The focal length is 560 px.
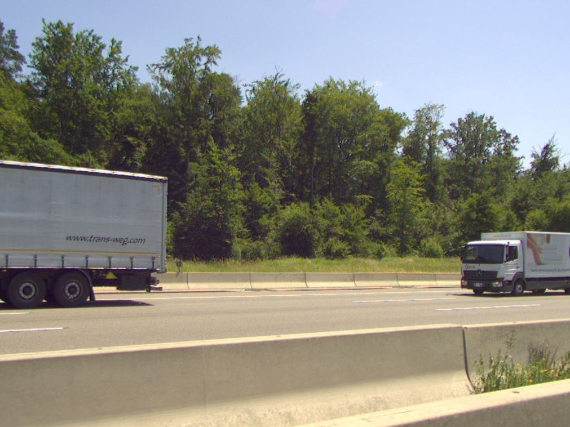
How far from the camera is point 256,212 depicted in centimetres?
6016

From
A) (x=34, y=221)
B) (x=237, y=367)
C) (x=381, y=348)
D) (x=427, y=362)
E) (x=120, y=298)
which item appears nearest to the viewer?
(x=237, y=367)

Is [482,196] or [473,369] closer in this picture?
[473,369]

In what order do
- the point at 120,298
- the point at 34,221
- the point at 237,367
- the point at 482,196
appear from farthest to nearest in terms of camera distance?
the point at 482,196, the point at 120,298, the point at 34,221, the point at 237,367

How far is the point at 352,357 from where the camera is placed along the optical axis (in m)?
4.86

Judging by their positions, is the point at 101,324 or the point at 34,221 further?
the point at 34,221

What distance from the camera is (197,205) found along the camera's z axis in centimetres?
1849

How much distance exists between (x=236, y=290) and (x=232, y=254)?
81.7ft

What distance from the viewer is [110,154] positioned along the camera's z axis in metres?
69.3

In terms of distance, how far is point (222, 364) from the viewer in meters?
4.07

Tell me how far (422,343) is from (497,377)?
778 mm

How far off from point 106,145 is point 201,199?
54817 millimetres

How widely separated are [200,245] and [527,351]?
532 inches

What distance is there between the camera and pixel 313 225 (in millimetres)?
59123

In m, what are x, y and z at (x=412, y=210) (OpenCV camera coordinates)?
(14.85, -0.27, 68.24)

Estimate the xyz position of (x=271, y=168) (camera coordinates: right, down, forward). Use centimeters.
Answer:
(-190, -546, 7166)

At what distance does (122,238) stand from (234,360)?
13432 mm

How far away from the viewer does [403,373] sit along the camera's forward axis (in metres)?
5.21

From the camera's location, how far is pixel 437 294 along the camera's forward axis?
2426 centimetres

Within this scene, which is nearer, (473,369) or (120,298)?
(473,369)

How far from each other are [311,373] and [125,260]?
13.4m

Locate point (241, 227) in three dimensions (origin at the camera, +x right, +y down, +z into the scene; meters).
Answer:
(-4.38, 1.39, 54.82)

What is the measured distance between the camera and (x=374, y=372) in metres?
5.00
